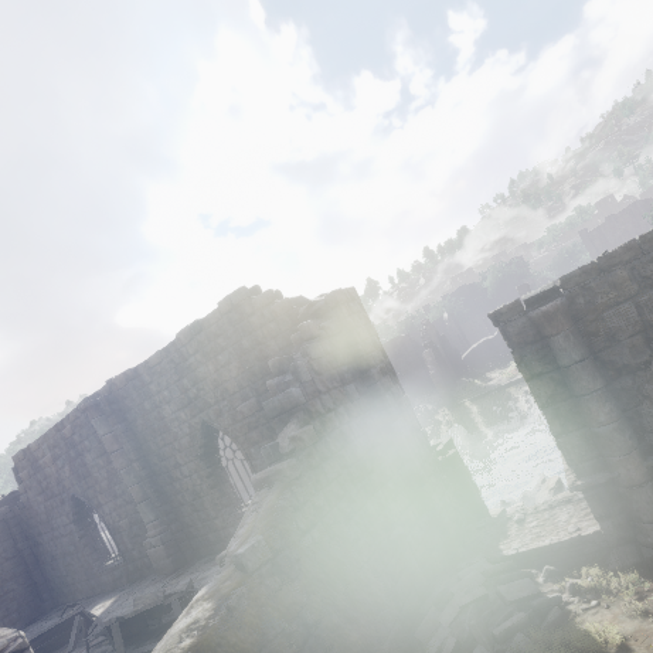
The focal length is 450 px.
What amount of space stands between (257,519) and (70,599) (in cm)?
1856

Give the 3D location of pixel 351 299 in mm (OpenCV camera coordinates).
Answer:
(722, -636, 12222)

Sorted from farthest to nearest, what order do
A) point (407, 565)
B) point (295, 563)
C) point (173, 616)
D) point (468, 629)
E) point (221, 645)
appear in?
point (173, 616) > point (407, 565) > point (468, 629) > point (295, 563) > point (221, 645)

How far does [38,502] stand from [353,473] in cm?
1729

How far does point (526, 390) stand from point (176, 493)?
93.1 feet

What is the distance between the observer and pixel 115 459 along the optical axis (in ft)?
53.1

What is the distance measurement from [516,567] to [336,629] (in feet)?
14.3

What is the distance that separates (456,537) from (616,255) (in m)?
7.60

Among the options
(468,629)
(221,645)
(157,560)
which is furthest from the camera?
(157,560)

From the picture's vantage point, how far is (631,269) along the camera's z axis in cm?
768

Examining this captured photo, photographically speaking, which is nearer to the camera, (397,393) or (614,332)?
(614,332)

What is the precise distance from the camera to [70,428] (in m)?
18.0

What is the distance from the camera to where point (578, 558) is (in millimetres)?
8497

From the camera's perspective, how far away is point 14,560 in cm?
2072

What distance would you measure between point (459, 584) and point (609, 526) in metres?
3.21

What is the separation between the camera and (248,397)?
1365cm

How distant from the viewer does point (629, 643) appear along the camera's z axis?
5.87 m

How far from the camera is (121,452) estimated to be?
16212mm

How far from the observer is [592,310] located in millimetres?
7971

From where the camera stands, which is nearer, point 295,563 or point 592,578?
point 295,563

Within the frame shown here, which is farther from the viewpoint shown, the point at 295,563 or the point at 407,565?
the point at 407,565

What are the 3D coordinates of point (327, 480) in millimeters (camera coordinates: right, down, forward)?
(42, 3074, 8659)

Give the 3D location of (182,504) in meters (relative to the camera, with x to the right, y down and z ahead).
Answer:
(-4.99, 6.32, 15.79)
